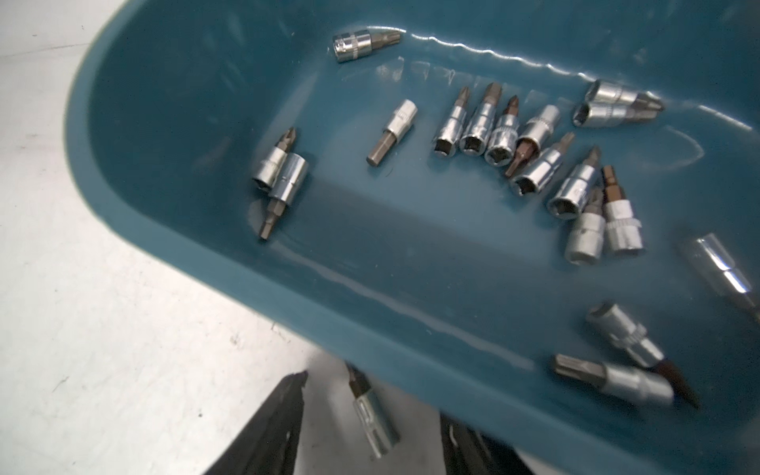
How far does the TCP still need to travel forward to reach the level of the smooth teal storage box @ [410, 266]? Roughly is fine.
Approximately 3 cm.
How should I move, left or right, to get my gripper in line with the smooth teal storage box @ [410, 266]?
Right.
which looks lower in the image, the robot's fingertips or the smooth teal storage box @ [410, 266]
The robot's fingertips.
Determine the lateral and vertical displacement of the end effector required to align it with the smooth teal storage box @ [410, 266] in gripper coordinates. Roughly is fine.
Right: 2 cm; up: 3 cm.
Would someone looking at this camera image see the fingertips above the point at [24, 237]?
No.
